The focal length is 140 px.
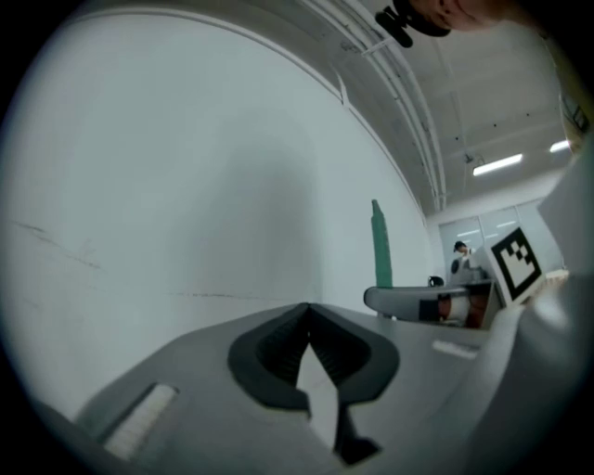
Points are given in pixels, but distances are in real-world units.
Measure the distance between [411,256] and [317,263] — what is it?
94.9 cm

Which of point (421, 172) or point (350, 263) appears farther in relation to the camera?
point (421, 172)

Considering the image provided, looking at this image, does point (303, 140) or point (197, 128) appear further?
point (303, 140)

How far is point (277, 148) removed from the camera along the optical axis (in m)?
0.261

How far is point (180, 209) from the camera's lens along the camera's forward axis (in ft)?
0.472

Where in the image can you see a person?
[460, 255]

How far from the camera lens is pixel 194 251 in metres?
0.148

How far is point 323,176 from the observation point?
0.337 meters

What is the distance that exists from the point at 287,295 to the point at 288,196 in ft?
0.574

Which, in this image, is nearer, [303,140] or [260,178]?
[260,178]

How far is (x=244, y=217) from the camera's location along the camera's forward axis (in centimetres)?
19.7

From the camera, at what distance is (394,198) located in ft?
2.593

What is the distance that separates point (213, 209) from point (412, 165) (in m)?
2.965

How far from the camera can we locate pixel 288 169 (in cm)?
26.8

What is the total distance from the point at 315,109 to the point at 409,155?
233.5 centimetres

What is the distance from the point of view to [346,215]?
1.200 ft

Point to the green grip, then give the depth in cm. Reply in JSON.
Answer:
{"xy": [380, 246], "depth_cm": 17.3}

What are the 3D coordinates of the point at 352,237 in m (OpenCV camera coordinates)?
(0.135, 0.010, 0.362)

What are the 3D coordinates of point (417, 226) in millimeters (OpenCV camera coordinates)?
(1302, -83, 1322)
